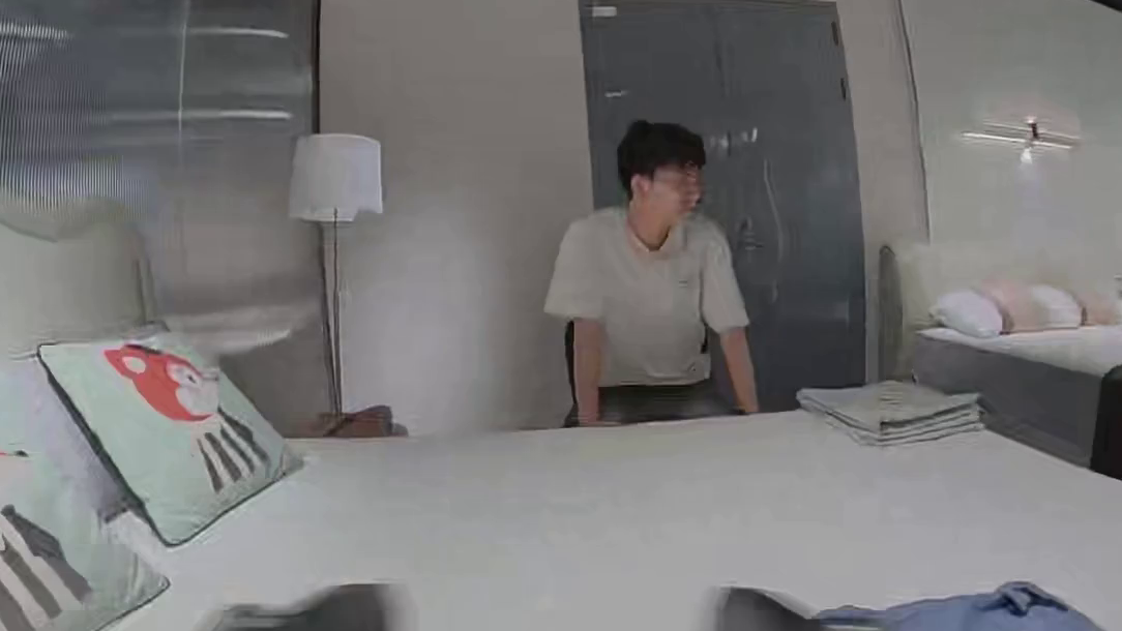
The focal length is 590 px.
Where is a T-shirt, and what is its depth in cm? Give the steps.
Position in the image: (654, 304)
Edges: (546, 298), (739, 294)
Size in the image = sqrt((739 - 546)^2 + (298 - 294)^2) = 193 px
True size: about 49.5 cm
Depth = focal length * true size / size in the image = 590 * 49.5 / 193 = 151.3 cm
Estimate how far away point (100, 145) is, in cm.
118.2
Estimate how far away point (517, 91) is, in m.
2.714
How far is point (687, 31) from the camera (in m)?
2.699
